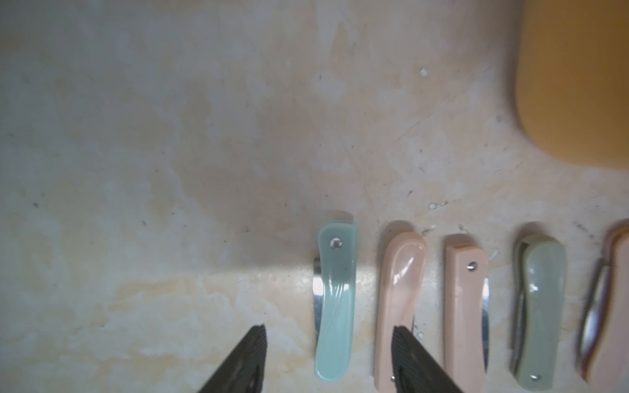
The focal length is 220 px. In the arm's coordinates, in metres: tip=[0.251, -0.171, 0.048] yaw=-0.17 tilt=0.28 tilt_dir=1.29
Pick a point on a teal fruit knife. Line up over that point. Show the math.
Teal fruit knife: pixel (335, 306)
Spot straight below the gripper: (316, 282)
Gap right in the picture ≈ 0.012 m
Gap up in the picture ≈ -0.014 m
Picture right, in the arm's axes = (cos(yaw), sin(yaw)) = (cos(-0.17), sin(-0.17)) = (0.986, -0.169)
Picture up, in the arm's axes = (-sin(yaw), cos(yaw)) = (0.169, 0.986)
Move = gap right * picture right + gap up * picture up = 0.012 * (0.986, -0.169) + (-0.014) * (0.169, 0.986) = (0.009, -0.016) m
New position = tip + move = (0.251, -0.171) + (0.009, -0.016) = (0.260, -0.187) m
Length of the move = sqrt(0.009^2 + (-0.016)^2) = 0.018 m
Lined up before moving (within 0.02 m)? 0.018 < 0.02, so yes
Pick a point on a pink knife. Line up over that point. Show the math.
Pink knife: pixel (397, 288)
Spot straight below the gripper: (316, 282)
Gap right in the picture ≈ 0.046 m
Gap up in the picture ≈ 0.000 m
Picture right, in the arm's axes = (cos(yaw), sin(yaw)) = (cos(-0.17), sin(-0.17)) = (0.986, -0.169)
Picture up, in the arm's axes = (-sin(yaw), cos(yaw)) = (0.169, 0.986)
Move = gap right * picture right + gap up * picture up = 0.046 * (0.986, -0.169) + 0.000 * (0.169, 0.986) = (0.045, -0.008) m
New position = tip + move = (0.251, -0.171) + (0.045, -0.008) = (0.296, -0.179) m
Length of the move = sqrt(0.045^2 + (-0.008)^2) = 0.046 m
Lined up before moving (within 0.02 m)? 0.046 >= 0.02, so no
